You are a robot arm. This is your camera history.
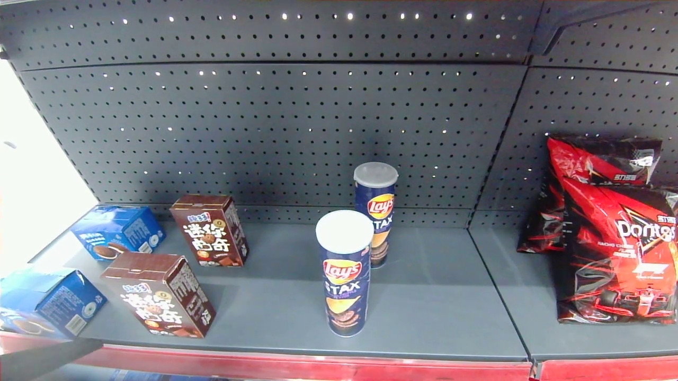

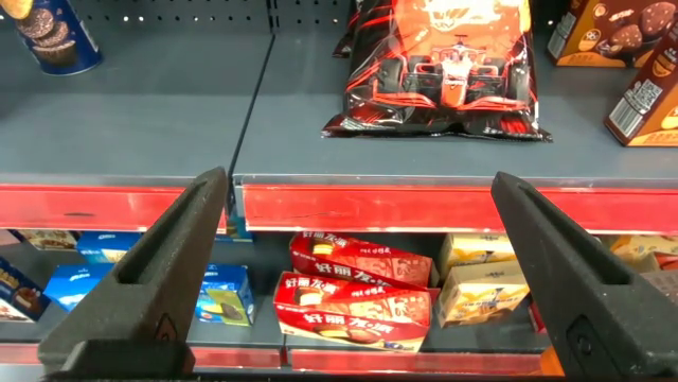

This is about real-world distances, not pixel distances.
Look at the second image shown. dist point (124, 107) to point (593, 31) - 52 centimeters.
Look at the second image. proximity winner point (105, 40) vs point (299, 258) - Point (105, 40).
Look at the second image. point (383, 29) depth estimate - 32 centimeters.
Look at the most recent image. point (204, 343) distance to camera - 58 centimeters.
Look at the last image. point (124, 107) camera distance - 35 centimeters.
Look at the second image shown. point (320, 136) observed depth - 33 centimeters.
